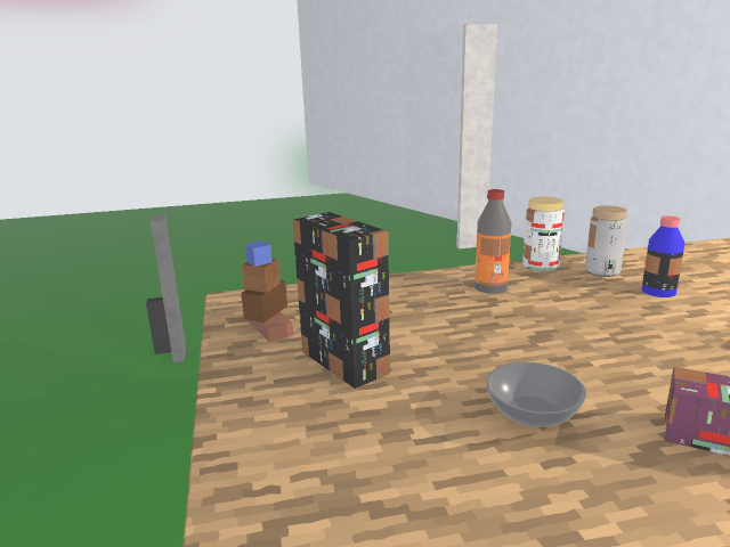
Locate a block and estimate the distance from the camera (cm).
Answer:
(261,276), 91.1 cm

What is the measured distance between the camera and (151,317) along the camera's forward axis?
2.521 metres

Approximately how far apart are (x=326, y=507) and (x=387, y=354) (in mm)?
264

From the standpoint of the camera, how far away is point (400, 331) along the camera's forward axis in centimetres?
93.8

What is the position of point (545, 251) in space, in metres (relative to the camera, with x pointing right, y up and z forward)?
(0.362, 0.044, 1.150)

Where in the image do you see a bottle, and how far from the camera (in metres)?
(493, 245), 1.040 metres

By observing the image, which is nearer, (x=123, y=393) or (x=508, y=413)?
(x=508, y=413)

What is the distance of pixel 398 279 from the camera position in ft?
3.786

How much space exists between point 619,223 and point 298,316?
63.0 cm

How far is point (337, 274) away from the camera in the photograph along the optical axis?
743 mm

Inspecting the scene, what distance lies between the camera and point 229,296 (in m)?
1.095

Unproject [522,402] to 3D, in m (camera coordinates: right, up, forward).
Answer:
(0.200, -0.164, 0.728)

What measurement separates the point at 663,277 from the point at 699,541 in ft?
1.966

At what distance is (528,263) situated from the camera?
3.863ft

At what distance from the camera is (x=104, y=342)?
106.65 inches

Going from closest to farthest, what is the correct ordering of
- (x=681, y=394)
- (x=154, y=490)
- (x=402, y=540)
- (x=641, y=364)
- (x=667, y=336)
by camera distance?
(x=402, y=540) → (x=681, y=394) → (x=641, y=364) → (x=667, y=336) → (x=154, y=490)

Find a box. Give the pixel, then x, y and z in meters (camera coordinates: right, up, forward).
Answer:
[343, 295], at (-0.027, -0.029, 0.742)

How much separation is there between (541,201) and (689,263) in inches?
13.69

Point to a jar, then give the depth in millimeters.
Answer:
(543, 234), 1139 millimeters

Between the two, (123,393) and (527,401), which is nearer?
(527,401)

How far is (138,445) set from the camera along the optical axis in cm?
197.0
